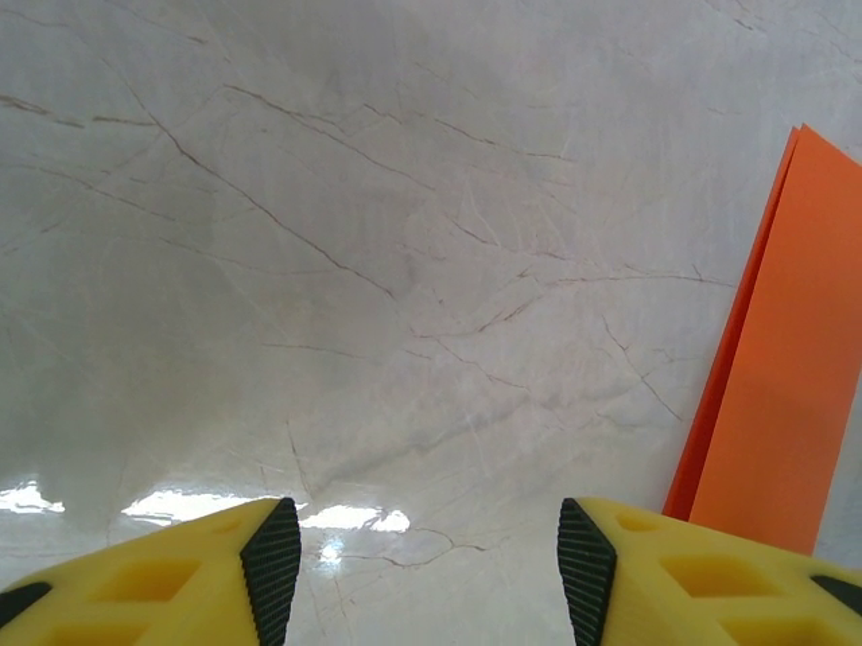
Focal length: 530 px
Prompt: Relative to where the hand is now, is the orange sheet at (795, 370) left or right?
Response: right

Prompt: how far in front of the tool tip is the orange sheet at (795, 370), along the approach
[cm] Roughly is fine.
Response: about 12 centimetres

